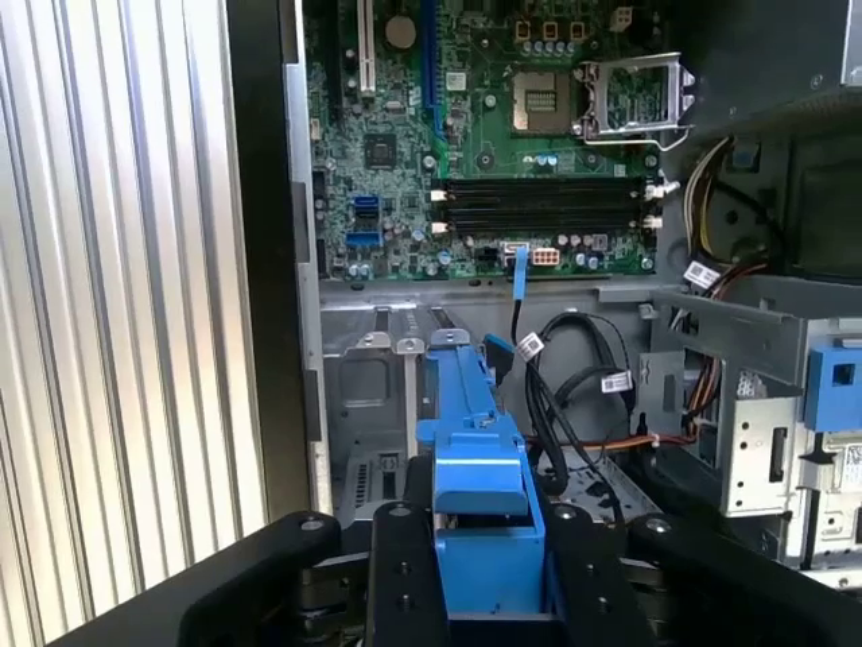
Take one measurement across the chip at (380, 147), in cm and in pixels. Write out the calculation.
True size ≈ 2.3 cm
Edges: (380, 134), (380, 169)
Apparent size = 169 - 134 = 35 px
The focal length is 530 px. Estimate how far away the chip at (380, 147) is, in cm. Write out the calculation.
Depth = focal length · true size / apparent size = 530 · 2.3 / 35 = 34.8 cm
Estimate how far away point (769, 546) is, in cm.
28.0
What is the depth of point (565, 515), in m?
0.12
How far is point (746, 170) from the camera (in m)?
0.39
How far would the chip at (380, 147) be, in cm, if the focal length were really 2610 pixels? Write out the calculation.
Depth = focal length · true size / apparent size = 2610 · 2.3 / 35 = 171.5 cm
